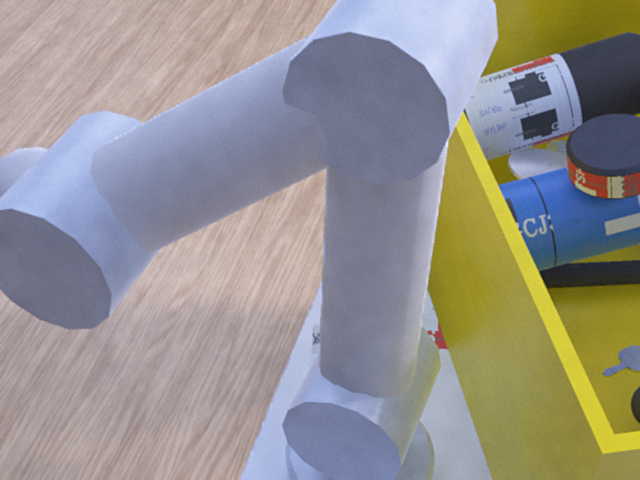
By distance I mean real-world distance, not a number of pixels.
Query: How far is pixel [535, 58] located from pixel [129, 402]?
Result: 103.2 centimeters
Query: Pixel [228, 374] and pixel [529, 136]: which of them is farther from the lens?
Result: Pixel [228, 374]
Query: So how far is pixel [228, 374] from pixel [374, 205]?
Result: 130.2 centimeters
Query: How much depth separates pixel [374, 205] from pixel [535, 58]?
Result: 52.6 centimeters
